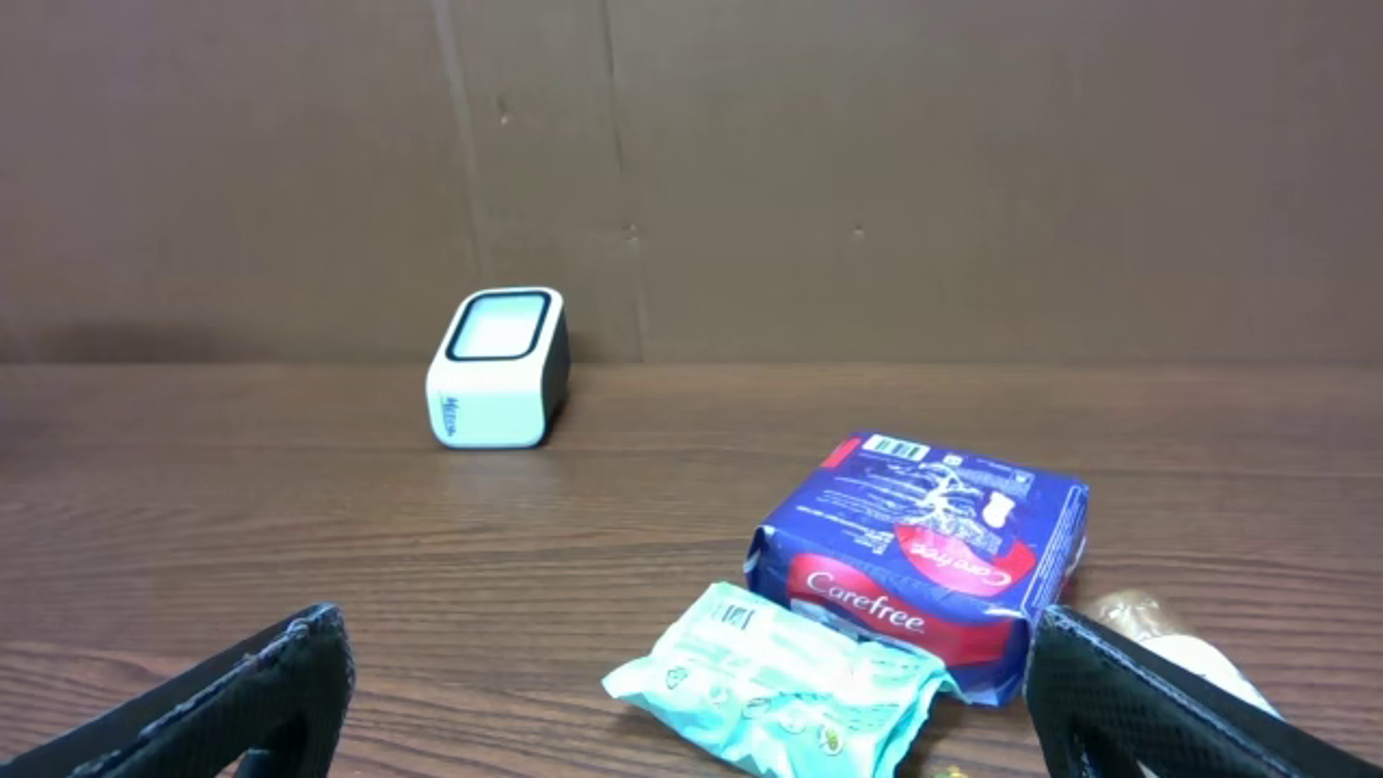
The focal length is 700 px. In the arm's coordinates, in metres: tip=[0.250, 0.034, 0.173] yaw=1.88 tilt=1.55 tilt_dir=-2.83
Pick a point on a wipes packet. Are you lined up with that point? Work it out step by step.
Wipes packet: pixel (800, 701)
Spot straight below the gripper: below the image
Offset right in the image ≈ 0.032 m
Offset up in the image ≈ 0.120 m
Image right, in the arm's axes = (cos(yaw), sin(yaw)) = (cos(1.88), sin(1.88)) = (-0.304, 0.953)
Image up, in the arm's axes = (-sin(yaw), cos(yaw)) = (-0.953, -0.304)
Move = offset right · image right + offset up · image up = 0.032 · (-0.304, 0.953) + 0.120 · (-0.953, -0.304) = (-0.124, -0.006) m
Target = tip + move = (0.250, 0.034) + (-0.124, -0.006) = (0.126, 0.028) m
Length of the move = √((-0.124)² + (-0.006)²) = 0.124 m
Lined up (within 0.02 m)? 0.124 ≥ 0.02, so no
